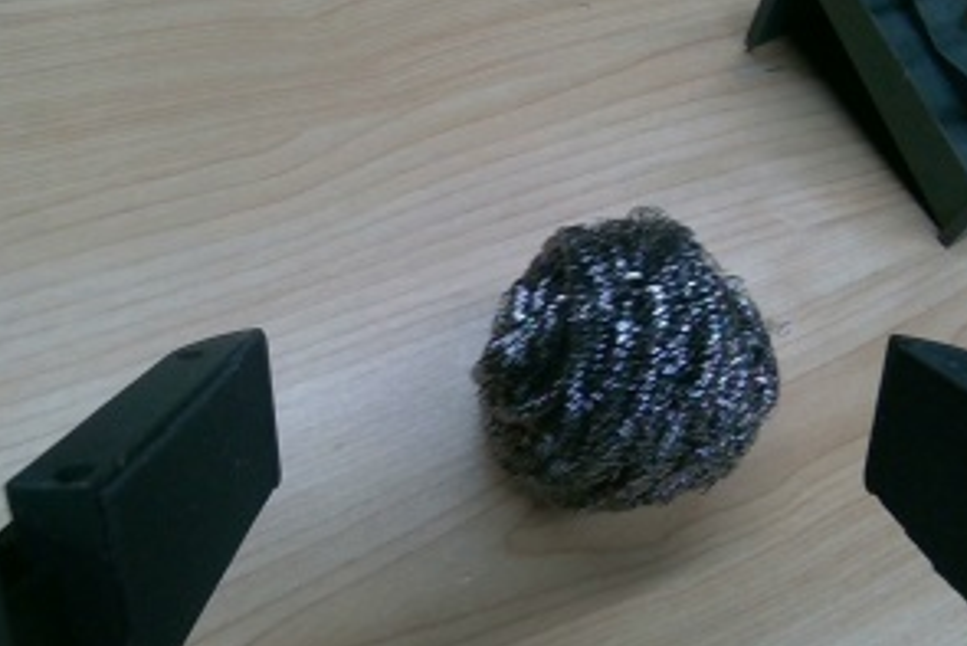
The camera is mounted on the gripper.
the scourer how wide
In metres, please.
0.056
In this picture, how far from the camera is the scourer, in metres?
0.123
